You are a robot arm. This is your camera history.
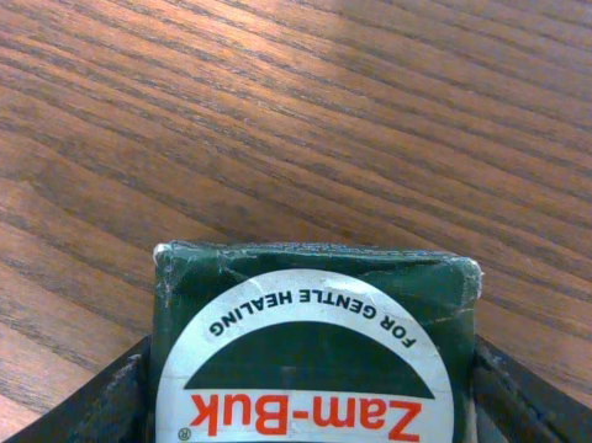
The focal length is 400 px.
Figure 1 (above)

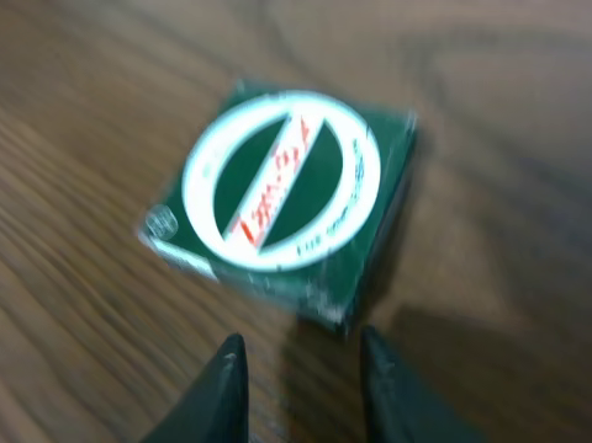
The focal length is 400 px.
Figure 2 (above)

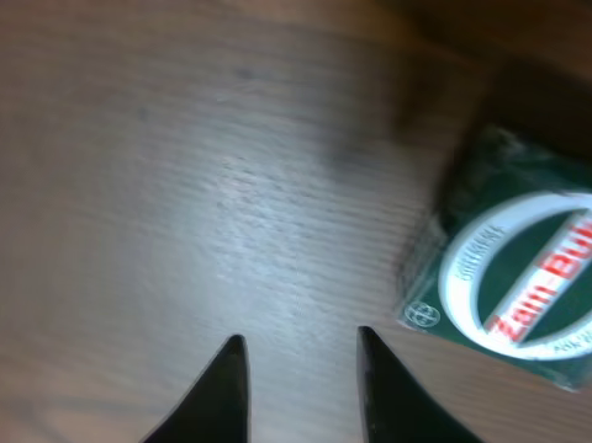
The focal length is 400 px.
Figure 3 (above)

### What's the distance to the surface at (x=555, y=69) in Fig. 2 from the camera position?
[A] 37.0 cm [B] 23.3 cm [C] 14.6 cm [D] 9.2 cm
C

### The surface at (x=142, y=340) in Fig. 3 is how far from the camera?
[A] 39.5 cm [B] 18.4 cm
B

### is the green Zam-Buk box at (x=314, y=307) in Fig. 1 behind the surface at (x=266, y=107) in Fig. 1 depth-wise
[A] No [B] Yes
A

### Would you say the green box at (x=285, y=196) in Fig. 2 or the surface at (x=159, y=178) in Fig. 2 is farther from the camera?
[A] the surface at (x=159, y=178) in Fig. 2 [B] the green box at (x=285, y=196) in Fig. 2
A

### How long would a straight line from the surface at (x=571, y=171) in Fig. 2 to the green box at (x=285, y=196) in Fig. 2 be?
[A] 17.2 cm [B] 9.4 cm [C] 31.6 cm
B

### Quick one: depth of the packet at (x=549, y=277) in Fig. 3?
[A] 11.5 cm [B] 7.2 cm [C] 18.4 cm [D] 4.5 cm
A

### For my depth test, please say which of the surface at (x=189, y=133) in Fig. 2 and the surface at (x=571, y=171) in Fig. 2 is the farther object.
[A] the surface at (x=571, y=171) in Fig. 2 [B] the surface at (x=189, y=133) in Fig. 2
B

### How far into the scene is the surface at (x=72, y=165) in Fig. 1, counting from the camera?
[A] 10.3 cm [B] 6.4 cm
A

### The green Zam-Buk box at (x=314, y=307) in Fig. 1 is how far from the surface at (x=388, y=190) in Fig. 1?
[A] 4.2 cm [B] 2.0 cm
A

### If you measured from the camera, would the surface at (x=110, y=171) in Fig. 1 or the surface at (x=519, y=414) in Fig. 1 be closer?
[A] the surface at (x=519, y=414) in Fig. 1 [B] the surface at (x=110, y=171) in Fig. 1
A

